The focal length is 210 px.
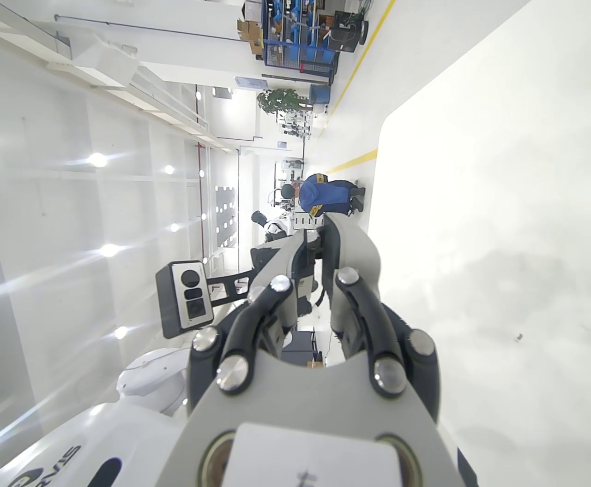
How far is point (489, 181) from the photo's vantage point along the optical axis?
27.5 cm

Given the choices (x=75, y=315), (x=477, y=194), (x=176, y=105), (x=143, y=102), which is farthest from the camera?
(x=176, y=105)

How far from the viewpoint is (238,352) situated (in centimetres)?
6.3

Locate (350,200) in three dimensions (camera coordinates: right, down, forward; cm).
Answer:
(46.3, -34.0, 255.7)

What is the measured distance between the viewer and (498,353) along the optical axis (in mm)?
252

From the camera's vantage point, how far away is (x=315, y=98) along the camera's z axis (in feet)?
15.806

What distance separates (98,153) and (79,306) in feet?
9.024

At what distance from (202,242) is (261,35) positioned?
598.5cm

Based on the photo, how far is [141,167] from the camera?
186.88 inches

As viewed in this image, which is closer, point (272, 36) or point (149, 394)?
point (149, 394)

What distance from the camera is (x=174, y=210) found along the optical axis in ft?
18.727

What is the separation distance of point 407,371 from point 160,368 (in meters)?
0.616

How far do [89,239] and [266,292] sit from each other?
17.483 feet

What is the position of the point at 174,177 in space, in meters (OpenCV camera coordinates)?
(-3.913, -1.425, 5.781)

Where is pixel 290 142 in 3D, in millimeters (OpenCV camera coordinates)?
(-775, -2880, 6906)

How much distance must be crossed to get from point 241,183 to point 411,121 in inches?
294.22

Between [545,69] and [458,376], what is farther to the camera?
[458,376]

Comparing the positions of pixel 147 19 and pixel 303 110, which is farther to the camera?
pixel 303 110

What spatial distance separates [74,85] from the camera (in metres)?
3.434

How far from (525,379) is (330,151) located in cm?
476.3

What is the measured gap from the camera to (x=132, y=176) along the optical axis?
176.69 inches

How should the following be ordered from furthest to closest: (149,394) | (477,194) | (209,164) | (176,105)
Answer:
(209,164)
(176,105)
(149,394)
(477,194)

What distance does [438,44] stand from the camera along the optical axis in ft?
4.628
